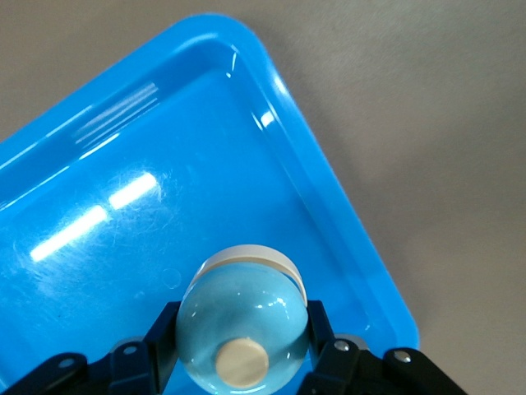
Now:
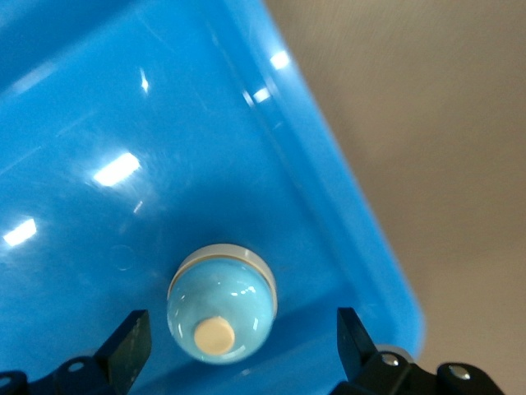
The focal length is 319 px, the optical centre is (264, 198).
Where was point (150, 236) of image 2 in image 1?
[194, 261]
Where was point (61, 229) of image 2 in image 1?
[123, 255]
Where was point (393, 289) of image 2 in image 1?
[392, 303]
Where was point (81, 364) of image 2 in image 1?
on the gripper
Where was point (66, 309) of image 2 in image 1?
[125, 320]
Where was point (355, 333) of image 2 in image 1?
on the gripper
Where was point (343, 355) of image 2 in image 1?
on the gripper
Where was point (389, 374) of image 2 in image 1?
on the gripper
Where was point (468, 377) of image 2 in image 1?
on the gripper
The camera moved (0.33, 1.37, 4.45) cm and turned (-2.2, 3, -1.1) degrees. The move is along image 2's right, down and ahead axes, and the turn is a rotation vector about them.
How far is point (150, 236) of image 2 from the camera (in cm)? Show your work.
Match in image 1: (194, 261)
Lens distortion: small
With the camera's turn undone = (194, 261) rotated by (2.2, -3, 1.1) degrees = (176, 248)
Disparity in x = 176 - 150 = 26 px
Pixels from centre = 176 - 264 = -88 px
Depth = (focal length * move right - pixels from centre * move ahead) / disparity = (319 * 0.33 - (-88) * 4.45) / 26 = (105.27 - (-391.6)) / 26 = 496.87 / 26 = 19.1 cm
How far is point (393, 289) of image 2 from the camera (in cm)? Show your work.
Match in image 1: (392, 303)
Lens distortion: small
With the camera's turn undone = (392, 303) rotated by (2.2, -3, 1.1) degrees = (370, 290)
Disparity in x = 370 - 393 = -23 px
Pixels from centre = 370 - 264 = 106 px
Depth = (focal length * move right - pixels from centre * move ahead) / disparity = (319 * 0.33 - 106 * 4.45) / (-23) = (105.27 - 471.7) / (-23) = -366.43 / (-23) = 15.9 cm
